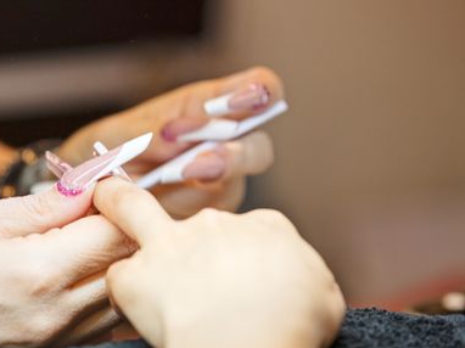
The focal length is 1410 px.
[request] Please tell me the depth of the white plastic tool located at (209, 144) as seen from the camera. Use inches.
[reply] 28.3 inches.
